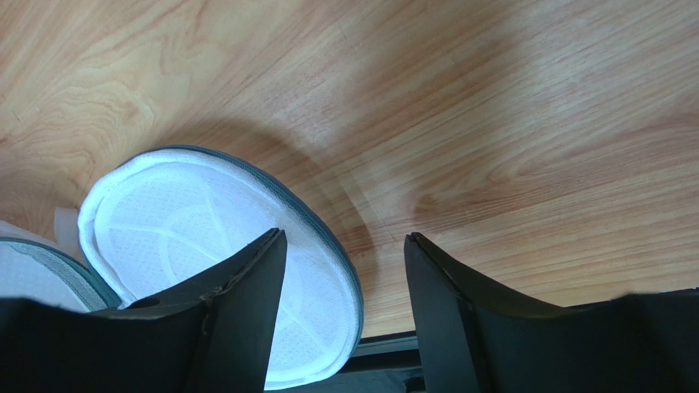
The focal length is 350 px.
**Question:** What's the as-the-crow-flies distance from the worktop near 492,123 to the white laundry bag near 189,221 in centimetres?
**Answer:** approx. 14.4cm

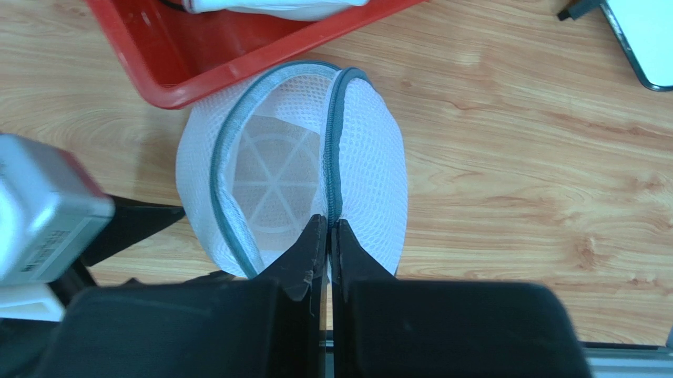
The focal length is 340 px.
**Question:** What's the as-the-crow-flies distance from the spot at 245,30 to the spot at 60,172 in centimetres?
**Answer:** approx. 20.3cm

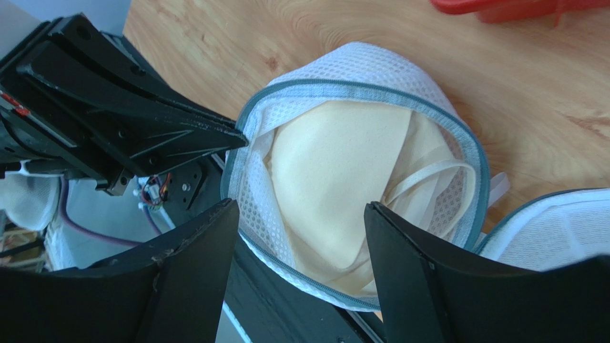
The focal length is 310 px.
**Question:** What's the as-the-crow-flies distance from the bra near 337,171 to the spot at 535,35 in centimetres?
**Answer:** approx. 15.4cm

